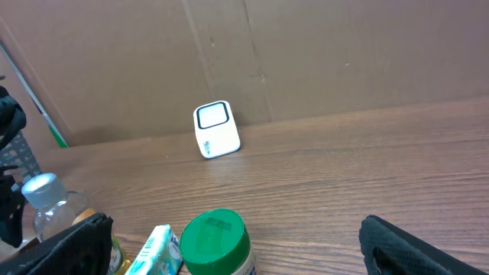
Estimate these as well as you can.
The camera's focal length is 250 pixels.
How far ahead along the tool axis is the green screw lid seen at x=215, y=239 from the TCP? approx. 3.8 in
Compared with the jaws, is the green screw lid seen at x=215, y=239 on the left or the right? left
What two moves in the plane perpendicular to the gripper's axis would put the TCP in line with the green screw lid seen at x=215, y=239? left 1.0 in, down 4.4 in
